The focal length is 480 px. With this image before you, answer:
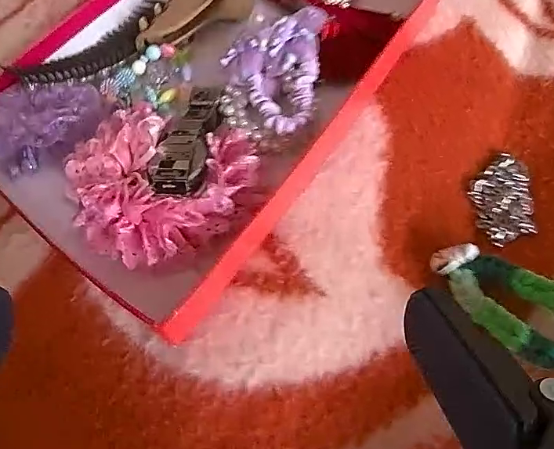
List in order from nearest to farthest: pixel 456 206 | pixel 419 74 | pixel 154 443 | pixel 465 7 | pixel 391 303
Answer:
pixel 154 443 < pixel 391 303 < pixel 456 206 < pixel 419 74 < pixel 465 7

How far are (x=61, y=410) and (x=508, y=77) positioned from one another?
12.37 inches

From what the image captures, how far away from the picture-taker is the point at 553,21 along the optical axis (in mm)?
299

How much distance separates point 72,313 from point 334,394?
12.6cm

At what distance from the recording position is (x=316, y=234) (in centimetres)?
23.0

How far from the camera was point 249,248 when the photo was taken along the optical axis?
8.36 inches

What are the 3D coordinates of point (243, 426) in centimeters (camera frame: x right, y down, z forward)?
(-1.1, 8.3, 18.5)

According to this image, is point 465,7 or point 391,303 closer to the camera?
point 391,303

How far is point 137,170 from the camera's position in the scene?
0.228 m

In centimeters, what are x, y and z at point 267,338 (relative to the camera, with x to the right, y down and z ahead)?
(-0.3, 4.9, 20.4)

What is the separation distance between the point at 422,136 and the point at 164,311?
0.163 meters

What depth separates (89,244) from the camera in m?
0.227

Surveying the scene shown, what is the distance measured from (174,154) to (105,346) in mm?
96

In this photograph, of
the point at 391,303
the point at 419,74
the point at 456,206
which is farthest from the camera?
the point at 419,74

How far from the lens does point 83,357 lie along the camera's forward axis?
203 mm

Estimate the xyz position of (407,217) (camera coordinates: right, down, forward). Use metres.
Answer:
(0.065, -0.002, 0.235)

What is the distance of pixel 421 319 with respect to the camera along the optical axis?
0.107m

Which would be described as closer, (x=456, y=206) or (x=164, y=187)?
(x=164, y=187)

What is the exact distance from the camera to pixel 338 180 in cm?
24.4

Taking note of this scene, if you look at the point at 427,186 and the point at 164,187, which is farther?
the point at 427,186

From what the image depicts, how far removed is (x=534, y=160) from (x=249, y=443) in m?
0.207

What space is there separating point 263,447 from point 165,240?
9.7 centimetres

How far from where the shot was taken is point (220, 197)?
21.2 centimetres
